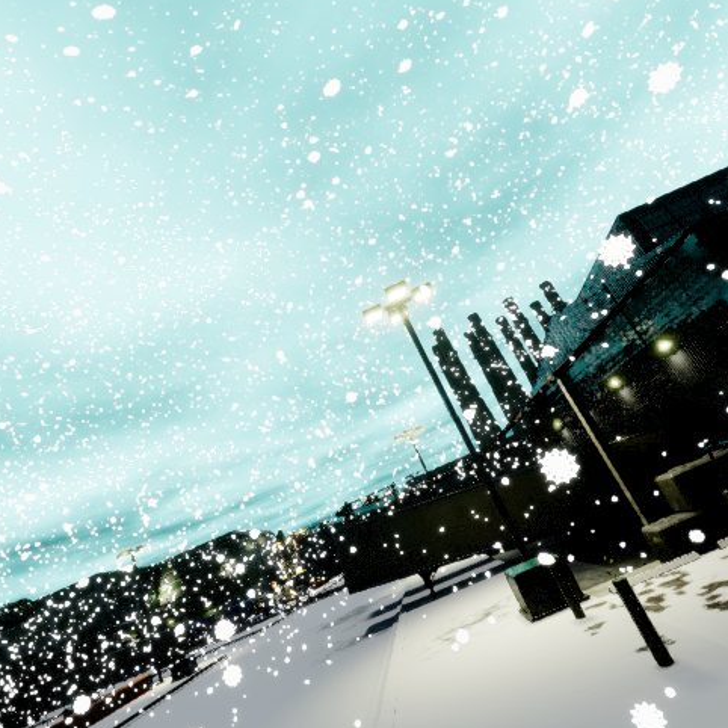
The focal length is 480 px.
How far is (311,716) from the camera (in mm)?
12254

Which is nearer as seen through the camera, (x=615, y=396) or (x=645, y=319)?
(x=645, y=319)

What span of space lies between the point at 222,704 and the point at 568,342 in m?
23.9

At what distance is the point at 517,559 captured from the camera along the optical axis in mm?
27163

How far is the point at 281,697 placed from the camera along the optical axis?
15.8 meters

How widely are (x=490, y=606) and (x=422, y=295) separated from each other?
10.1m

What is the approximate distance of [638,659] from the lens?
7.48m

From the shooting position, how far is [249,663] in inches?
1075

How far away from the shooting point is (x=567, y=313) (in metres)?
26.1

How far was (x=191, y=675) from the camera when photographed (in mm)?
30898

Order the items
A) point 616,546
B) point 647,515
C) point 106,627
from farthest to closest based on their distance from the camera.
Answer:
point 106,627 > point 616,546 > point 647,515

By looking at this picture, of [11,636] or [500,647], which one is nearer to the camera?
[500,647]

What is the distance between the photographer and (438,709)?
8606 millimetres

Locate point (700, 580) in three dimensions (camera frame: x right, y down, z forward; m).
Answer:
(6.86, 4.48, 10.38)

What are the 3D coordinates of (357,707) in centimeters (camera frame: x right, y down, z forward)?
(-20, 828, 1149)

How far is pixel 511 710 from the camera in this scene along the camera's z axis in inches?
292

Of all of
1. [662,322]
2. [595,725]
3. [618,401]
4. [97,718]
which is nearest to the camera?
[595,725]

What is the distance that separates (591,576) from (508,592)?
298cm

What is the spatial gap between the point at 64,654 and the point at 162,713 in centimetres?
6034

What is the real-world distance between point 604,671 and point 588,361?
20863 mm

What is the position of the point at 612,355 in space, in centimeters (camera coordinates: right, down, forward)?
(1160, -35, 2369)

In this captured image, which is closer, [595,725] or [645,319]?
[595,725]

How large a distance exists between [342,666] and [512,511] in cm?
964
